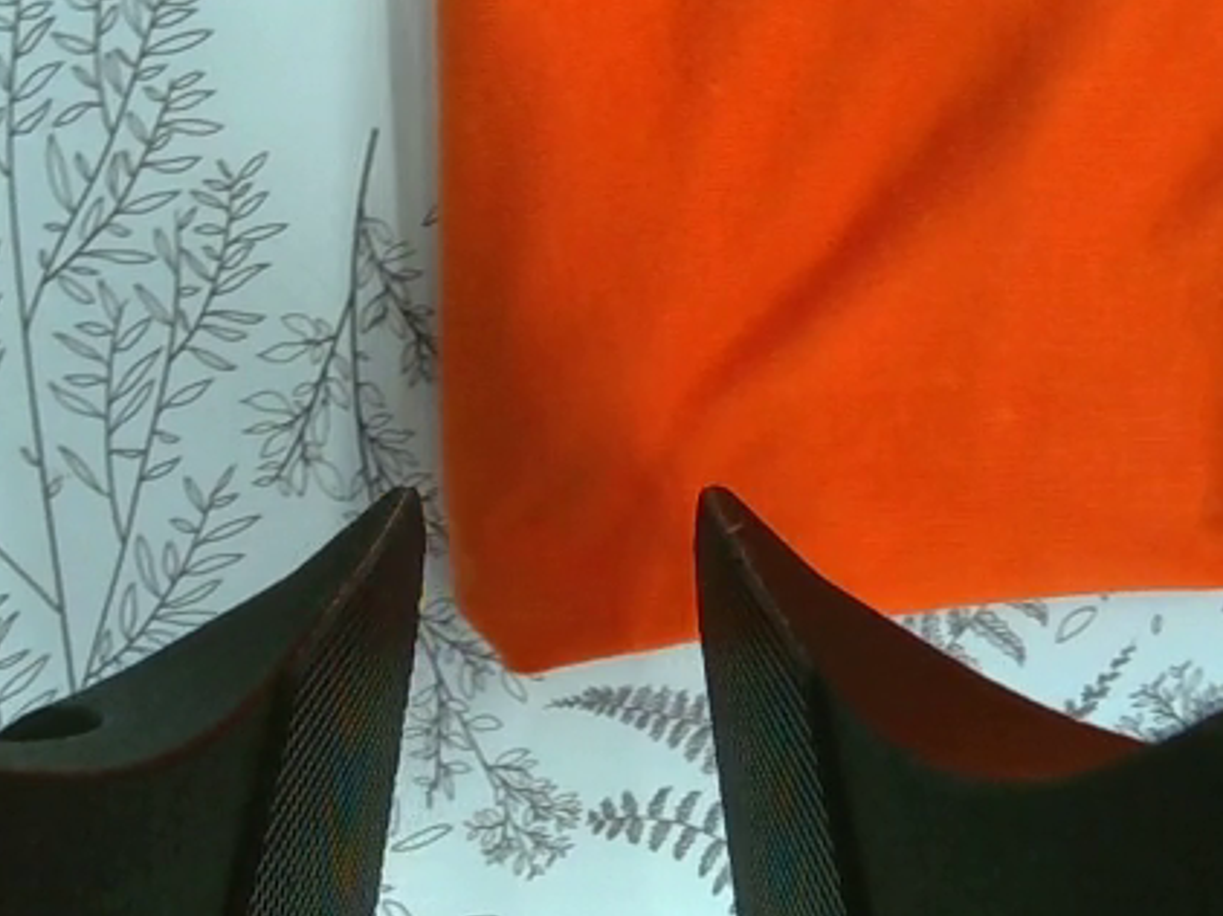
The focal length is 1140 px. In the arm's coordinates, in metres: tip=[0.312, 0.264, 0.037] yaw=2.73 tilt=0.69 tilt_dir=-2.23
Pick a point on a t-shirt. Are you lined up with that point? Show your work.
T-shirt: at (966, 50)
Going straight down, the gripper lands at: (537, 482)
Offset right in the image ≈ 0.058 m
Offset up in the image ≈ 0.060 m
Image right, in the arm's axes = (cos(yaw), sin(yaw)) = (cos(2.73), sin(2.73)) = (-0.916, 0.400)
Image up, in the arm's axes = (-sin(yaw), cos(yaw)) = (-0.400, -0.916)
Move = offset right * image right + offset up * image up = 0.058 * (-0.916, 0.400) + 0.060 * (-0.400, -0.916) = (-0.077, -0.032) m
New position = tip + move = (0.312, 0.264) + (-0.077, -0.032) = (0.235, 0.232) m
Length of the move = sqrt((-0.077)^2 + (-0.032)^2) = 0.083 m
Lined up (within 0.02 m)? 0.083 >= 0.02, so no
